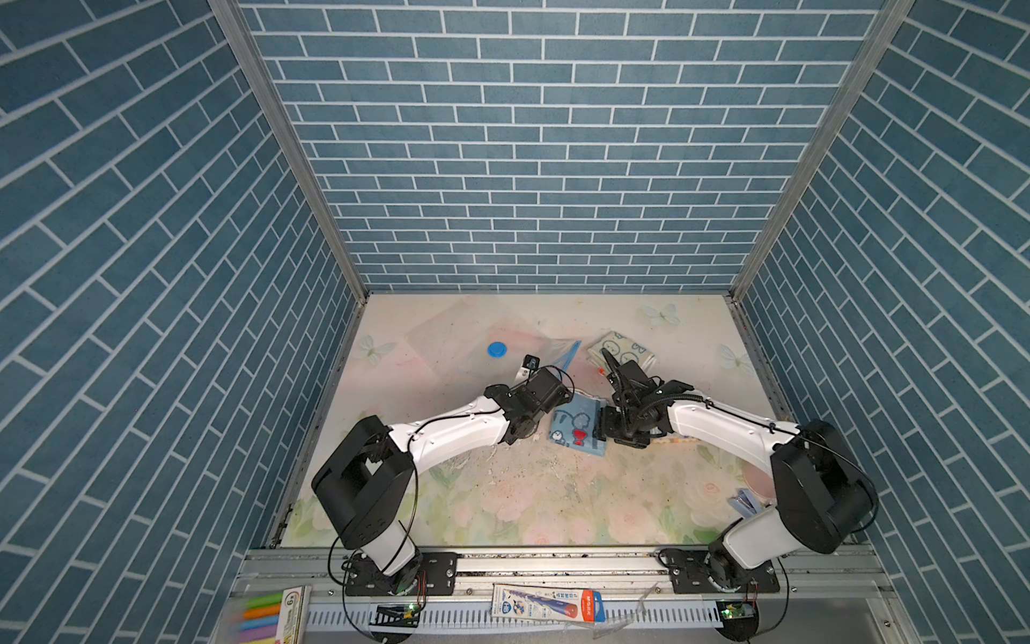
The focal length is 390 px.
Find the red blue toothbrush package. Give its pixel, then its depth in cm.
(528, 602), 71.4 cm
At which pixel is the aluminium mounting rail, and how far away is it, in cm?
(259, 572), 76.2 cm
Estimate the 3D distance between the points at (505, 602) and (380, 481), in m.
0.445
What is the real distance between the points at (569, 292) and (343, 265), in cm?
68.6
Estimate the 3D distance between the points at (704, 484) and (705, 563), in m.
0.160
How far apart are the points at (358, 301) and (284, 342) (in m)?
0.394
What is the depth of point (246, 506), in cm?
77.1
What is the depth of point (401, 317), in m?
1.187
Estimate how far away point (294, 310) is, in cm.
92.5
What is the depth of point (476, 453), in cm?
91.0
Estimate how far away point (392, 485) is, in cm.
43.4
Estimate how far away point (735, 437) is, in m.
0.531
